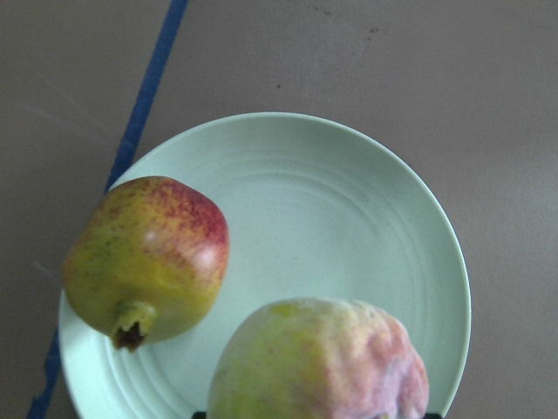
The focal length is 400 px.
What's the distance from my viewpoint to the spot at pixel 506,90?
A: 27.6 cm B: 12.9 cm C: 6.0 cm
A
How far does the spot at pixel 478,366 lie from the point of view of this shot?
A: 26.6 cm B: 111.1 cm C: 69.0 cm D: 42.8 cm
A
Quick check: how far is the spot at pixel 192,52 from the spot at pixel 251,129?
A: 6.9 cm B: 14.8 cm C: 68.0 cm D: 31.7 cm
A
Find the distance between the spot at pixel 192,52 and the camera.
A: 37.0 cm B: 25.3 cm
B
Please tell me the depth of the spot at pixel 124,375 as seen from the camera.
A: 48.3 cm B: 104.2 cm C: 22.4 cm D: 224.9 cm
C
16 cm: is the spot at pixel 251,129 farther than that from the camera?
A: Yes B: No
A
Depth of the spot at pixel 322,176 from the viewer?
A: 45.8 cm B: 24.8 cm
B
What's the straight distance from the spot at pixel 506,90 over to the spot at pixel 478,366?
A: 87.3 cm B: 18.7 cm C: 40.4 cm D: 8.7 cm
B
